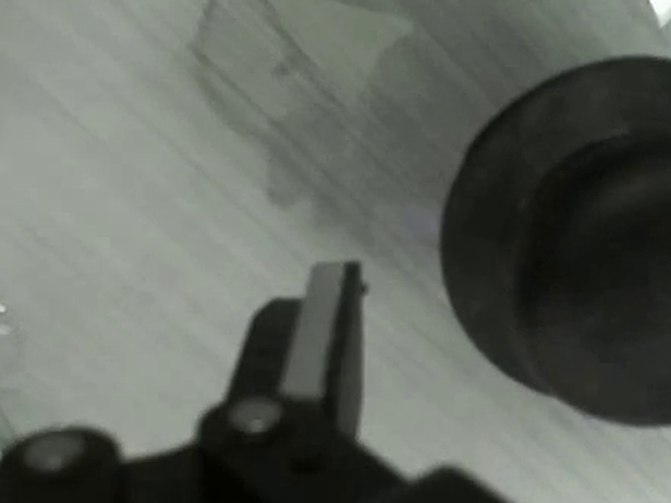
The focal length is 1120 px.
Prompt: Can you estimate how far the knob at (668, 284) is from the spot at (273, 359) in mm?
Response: 61mm

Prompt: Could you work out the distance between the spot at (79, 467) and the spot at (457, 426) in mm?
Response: 135mm

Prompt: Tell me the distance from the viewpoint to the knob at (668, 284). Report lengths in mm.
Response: 160mm

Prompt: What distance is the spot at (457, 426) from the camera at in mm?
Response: 235mm

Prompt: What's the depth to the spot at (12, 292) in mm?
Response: 224mm

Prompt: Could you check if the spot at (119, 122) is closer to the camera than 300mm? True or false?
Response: true

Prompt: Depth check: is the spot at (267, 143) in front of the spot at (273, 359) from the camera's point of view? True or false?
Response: false

